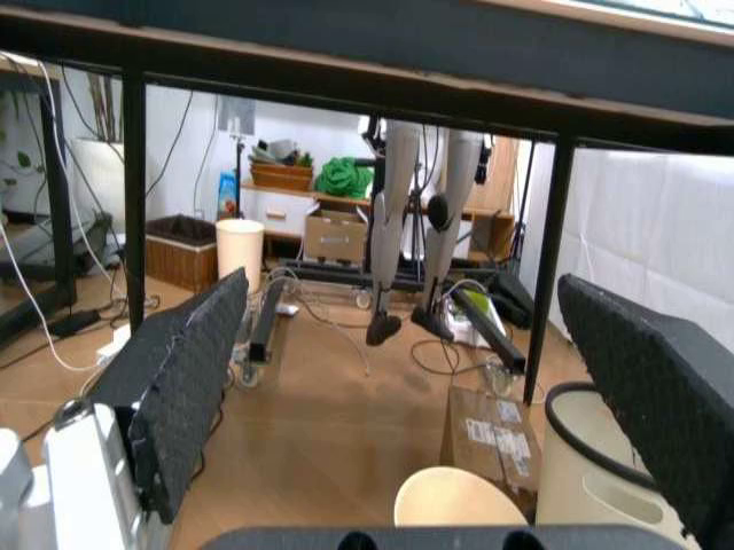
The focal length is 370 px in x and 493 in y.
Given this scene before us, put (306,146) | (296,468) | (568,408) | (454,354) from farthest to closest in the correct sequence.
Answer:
1. (306,146)
2. (454,354)
3. (296,468)
4. (568,408)

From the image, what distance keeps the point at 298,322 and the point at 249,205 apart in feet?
2.68

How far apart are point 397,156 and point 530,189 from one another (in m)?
1.51

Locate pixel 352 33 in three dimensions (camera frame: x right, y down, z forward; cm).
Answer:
(-0.8, -13.2, 27.0)

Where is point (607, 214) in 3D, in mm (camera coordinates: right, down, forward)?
(1068, -198, 1622)

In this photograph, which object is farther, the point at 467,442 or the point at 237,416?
the point at 237,416

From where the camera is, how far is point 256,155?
2296 mm

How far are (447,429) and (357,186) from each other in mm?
1598

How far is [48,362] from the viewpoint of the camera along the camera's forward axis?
50.49 inches

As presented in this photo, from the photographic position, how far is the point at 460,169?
121.7cm

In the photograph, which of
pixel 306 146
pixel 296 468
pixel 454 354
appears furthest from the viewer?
pixel 306 146

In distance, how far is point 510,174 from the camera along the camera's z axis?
2422 millimetres

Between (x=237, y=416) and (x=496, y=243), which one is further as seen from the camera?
(x=496, y=243)

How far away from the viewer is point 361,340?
1.73 m

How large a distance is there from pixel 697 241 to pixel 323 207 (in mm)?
1790

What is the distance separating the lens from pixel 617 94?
0.963 ft

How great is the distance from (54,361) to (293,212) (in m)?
1.33

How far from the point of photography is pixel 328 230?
7.198 feet

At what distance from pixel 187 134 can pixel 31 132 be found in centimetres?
89.6

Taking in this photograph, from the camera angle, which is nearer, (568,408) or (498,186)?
(568,408)

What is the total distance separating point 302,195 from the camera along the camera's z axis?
7.594 feet

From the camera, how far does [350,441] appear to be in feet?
3.78

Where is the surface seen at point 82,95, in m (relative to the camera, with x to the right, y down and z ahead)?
(-1.826, -0.870, 2.384)
